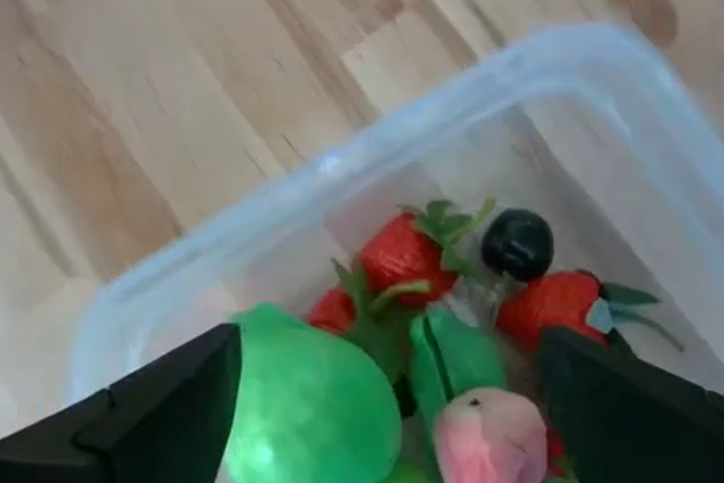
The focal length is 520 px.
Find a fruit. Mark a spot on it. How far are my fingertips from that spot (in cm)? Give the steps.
Where the fingertips would meet: pixel (401, 351), depth: about 11.0 cm
Fruit: pixel (488, 429), depth: about 13.8 cm
Ahead = object depth - fingertip depth = 13.8 - 11.0 = 2.8 cm
Right of the fingertips: about 2.6 cm
Down from the fingertips: about 2.6 cm
Straight-line distance = sqrt(ahead^2 + right^2 + down^2) = sqrt(2.8^2 + 2.6^2 + 2.6^2) = 4.6 cm
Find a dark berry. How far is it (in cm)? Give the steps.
Position in the image: (517, 247)
Edges: (486, 233), (551, 254)
Size in the image = sqrt((551 - 486)^2 + (254 - 233)^2) = 68 px
Real size: about 2.2 cm
Distance = focal length * real size / size in the image = 520 * 2.2 / 68 = 16.8 cm
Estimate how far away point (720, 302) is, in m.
0.184
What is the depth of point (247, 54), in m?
0.195
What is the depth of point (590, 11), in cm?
19.6
